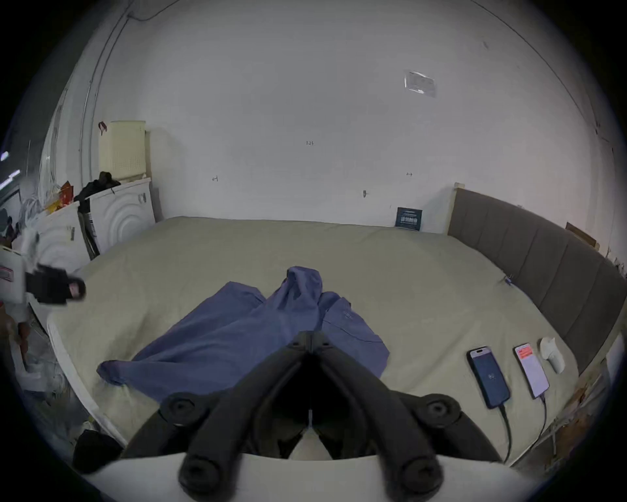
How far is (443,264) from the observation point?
23.85 inches

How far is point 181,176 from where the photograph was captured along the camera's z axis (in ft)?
3.55

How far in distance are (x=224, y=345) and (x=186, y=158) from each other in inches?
52.79

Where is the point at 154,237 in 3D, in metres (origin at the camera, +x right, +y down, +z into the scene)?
(-0.901, -0.079, 0.800)

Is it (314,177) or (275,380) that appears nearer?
(275,380)

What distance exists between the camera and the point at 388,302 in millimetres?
440

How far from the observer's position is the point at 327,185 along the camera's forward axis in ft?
3.47

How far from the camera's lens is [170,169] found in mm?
1055

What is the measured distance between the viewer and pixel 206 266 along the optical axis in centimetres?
56.3

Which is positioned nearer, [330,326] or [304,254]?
[330,326]

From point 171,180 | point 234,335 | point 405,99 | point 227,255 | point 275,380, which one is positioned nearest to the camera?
point 275,380

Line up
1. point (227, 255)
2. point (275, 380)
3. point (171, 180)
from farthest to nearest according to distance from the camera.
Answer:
point (171, 180)
point (227, 255)
point (275, 380)

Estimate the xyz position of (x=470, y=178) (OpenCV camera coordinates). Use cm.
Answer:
(107.7, -50.1, 90.6)

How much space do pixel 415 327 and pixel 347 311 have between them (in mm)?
163

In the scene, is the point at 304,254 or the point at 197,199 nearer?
the point at 304,254

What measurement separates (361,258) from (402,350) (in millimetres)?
393

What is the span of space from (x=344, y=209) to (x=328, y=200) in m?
0.11

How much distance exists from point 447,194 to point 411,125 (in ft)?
1.65

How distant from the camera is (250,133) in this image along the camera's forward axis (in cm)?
94.5

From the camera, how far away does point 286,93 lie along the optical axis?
826 millimetres

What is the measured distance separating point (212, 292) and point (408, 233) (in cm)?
98.3

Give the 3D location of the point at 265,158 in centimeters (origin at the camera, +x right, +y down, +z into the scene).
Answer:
(-28.9, -56.4, 100.9)

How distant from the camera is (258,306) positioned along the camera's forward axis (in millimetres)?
410
